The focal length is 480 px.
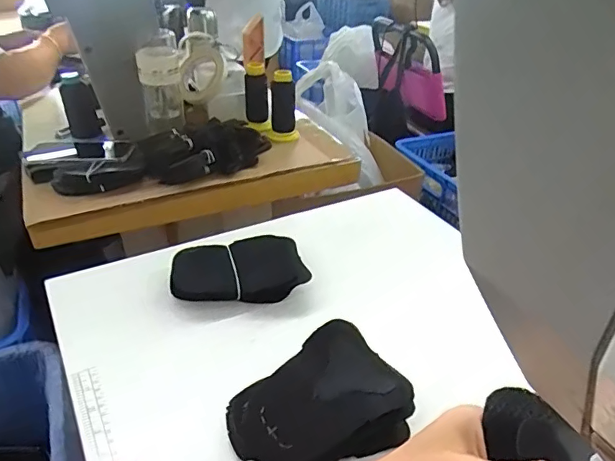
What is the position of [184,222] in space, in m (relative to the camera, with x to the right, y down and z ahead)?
(-0.196, -0.013, 0.777)

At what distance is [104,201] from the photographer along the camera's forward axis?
2.275 feet

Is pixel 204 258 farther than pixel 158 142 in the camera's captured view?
No

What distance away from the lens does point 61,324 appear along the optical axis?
50.5 cm

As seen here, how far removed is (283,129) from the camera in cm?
90.8

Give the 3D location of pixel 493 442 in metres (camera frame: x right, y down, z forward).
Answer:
(0.088, 0.100, 0.223)

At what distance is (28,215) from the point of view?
673 mm

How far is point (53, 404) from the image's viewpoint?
652mm

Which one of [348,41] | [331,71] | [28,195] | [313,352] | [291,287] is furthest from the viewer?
[348,41]

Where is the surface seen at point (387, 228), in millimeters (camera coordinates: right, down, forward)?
(117, -2, 705)

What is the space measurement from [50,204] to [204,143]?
0.237 meters

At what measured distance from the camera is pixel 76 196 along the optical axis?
703mm

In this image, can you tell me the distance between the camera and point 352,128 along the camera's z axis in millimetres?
1362

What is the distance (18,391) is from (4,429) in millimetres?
57

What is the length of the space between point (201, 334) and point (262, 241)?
0.142 meters

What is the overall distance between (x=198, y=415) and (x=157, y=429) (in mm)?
40

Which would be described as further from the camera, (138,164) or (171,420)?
(138,164)

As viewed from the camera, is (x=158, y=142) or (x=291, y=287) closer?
(x=291, y=287)

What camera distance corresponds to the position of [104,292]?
0.539 meters

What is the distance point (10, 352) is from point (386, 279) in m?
0.556

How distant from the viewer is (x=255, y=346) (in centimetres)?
50.9

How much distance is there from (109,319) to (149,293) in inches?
1.96

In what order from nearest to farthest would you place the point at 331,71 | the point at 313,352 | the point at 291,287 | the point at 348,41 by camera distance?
1. the point at 313,352
2. the point at 291,287
3. the point at 331,71
4. the point at 348,41
